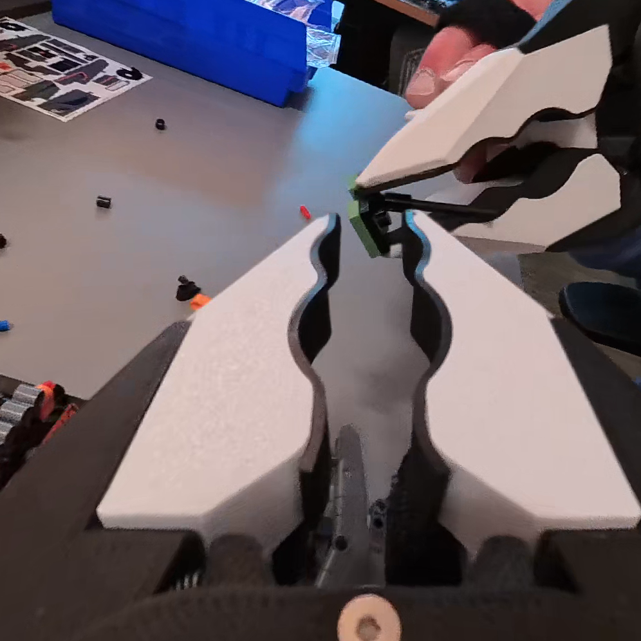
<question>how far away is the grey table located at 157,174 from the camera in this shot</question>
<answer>432 millimetres</answer>
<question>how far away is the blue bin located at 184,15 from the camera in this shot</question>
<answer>541 millimetres</answer>
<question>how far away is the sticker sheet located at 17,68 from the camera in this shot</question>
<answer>485 millimetres</answer>
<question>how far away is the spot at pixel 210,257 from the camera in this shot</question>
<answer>379 millimetres</answer>
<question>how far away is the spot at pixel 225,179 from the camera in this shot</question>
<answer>458 millimetres</answer>
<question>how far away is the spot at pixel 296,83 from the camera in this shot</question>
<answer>571 millimetres</answer>
